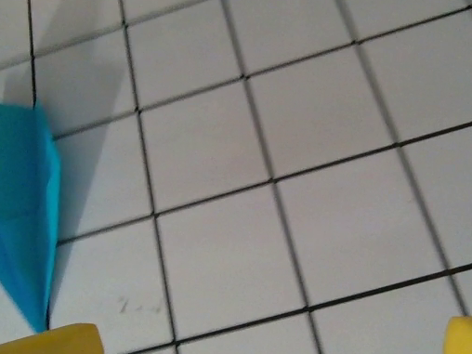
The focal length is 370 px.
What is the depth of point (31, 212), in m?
0.304
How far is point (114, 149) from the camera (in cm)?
32.0
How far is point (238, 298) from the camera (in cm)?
26.9
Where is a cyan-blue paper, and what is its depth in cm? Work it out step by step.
Location: (11, 154)
Endpoints: (12, 105), (12, 299)
Span in pixels = 299 - 105 = 194 px
Actual span ≈ 16.7 cm
Distance = focal length × actual span / span in pixels = 370 × 16.7 / 194 = 31.9 cm
